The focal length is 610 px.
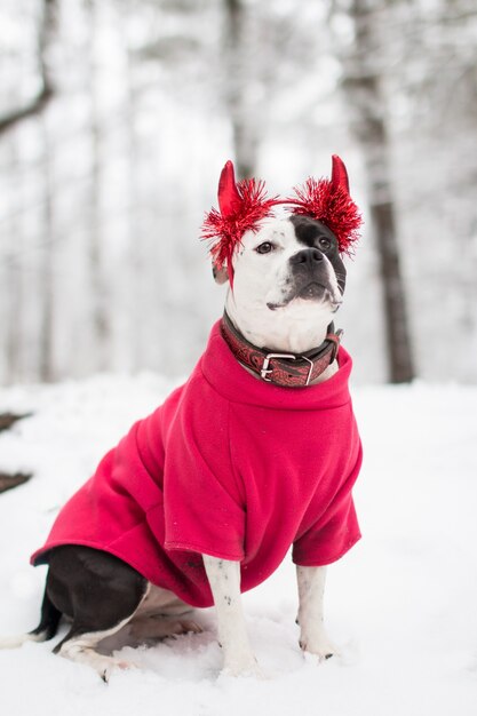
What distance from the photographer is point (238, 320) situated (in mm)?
2129

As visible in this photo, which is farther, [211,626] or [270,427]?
[211,626]

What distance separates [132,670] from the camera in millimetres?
1963

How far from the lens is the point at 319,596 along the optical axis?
2207 millimetres

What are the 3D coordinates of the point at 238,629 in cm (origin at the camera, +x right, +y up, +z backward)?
(0, -89, -200)

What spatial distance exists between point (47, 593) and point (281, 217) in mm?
1626

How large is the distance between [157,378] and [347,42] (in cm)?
490

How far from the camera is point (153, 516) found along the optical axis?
2.19 m

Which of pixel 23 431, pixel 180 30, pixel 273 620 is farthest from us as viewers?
pixel 180 30

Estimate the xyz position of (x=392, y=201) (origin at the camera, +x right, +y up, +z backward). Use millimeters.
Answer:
(2121, 2145, -8344)

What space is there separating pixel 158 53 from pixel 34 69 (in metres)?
5.96

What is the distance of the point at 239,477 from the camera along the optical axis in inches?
75.7

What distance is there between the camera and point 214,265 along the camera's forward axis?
2260mm

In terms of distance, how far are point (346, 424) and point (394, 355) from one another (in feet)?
22.5

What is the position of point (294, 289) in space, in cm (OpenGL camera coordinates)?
(18, 22, -198)

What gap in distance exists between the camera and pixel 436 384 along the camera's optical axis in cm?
646

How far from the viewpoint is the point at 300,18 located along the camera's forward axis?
8211mm

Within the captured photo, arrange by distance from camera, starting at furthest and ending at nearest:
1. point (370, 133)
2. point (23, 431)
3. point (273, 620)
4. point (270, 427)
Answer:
point (370, 133) > point (23, 431) > point (273, 620) > point (270, 427)

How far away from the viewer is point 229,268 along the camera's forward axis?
7.04ft

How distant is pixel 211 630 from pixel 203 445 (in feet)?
3.23

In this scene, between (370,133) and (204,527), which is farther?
(370,133)

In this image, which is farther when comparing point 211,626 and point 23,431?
point 23,431

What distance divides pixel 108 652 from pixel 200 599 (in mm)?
389
